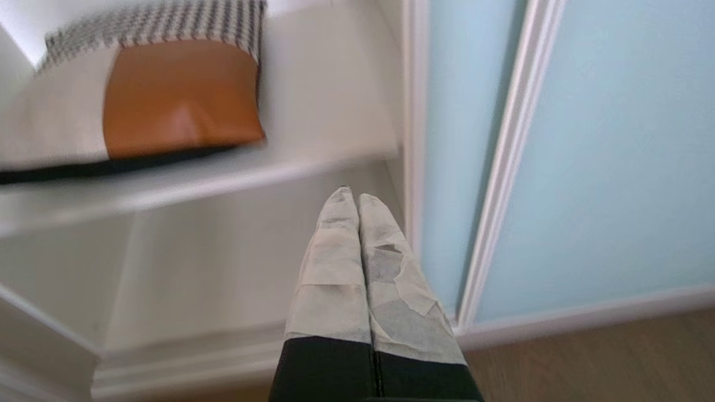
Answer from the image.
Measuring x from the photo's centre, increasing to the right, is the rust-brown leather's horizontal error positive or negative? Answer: negative
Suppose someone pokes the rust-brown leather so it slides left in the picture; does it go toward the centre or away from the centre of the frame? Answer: away from the centre
